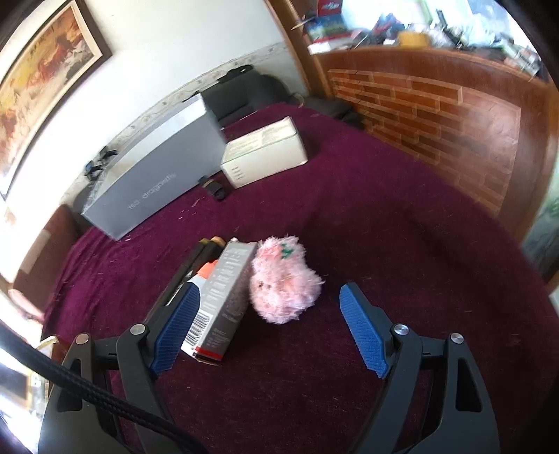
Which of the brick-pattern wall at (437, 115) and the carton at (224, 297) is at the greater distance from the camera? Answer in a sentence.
Of the two, the brick-pattern wall at (437, 115) and the carton at (224, 297), the farther is the brick-pattern wall.
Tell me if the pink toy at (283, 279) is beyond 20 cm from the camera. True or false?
False.
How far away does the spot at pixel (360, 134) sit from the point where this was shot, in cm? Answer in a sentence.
In camera coordinates, the spot at pixel (360, 134) has a depth of 25.1 cm.
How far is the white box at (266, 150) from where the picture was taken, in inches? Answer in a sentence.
The z-distance from the camera to the white box at (266, 150) is 9.6 in.
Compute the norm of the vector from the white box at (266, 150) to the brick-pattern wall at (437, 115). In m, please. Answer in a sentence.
The white box at (266, 150) and the brick-pattern wall at (437, 115) are 0.644 m apart.
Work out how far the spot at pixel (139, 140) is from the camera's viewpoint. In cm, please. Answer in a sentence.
Seen from the camera, the spot at pixel (139, 140) lies at a depth of 39.4 cm.
